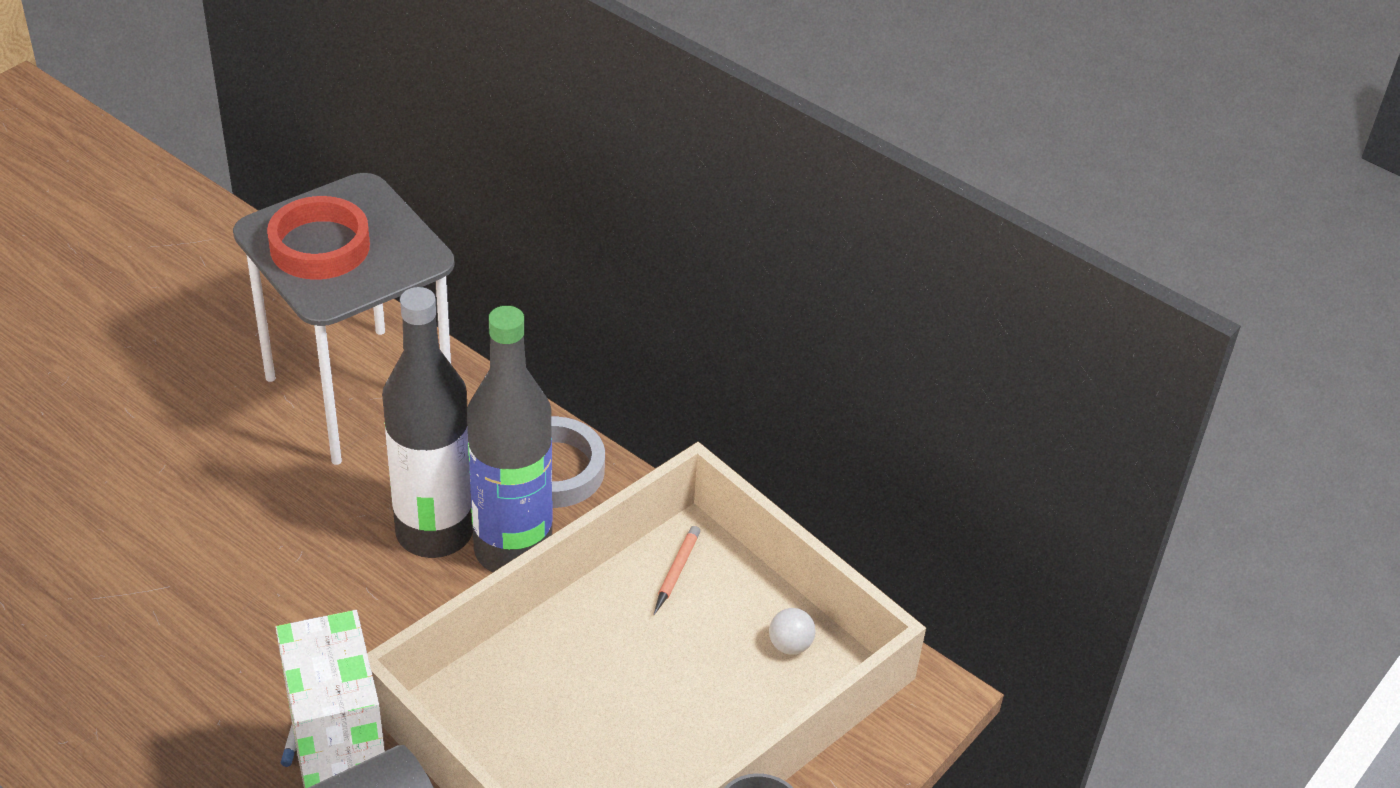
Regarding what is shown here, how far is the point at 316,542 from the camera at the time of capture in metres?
1.861

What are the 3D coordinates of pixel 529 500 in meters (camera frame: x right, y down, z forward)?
(-0.156, 0.098, 1.774)

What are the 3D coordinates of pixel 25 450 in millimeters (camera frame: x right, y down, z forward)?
(-672, 56, 1926)

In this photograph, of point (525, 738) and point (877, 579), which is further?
point (877, 579)

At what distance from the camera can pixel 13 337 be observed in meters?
2.038

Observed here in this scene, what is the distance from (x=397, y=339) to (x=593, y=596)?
1.346 feet

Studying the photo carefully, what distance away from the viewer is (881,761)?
1.715 m

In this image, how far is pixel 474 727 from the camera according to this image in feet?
5.628

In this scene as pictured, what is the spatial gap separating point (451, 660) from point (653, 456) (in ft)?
2.453

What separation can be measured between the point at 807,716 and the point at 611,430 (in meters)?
0.904

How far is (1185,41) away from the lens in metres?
3.859

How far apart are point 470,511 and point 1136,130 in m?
2.160

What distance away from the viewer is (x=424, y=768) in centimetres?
168.1

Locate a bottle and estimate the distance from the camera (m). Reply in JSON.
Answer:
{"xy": [509, 450], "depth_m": 1.719}

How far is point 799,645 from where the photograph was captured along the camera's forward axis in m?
1.765

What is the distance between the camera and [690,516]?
6.246ft

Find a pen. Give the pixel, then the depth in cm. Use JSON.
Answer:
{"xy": [677, 566], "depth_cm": 184.4}

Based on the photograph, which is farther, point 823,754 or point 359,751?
point 823,754
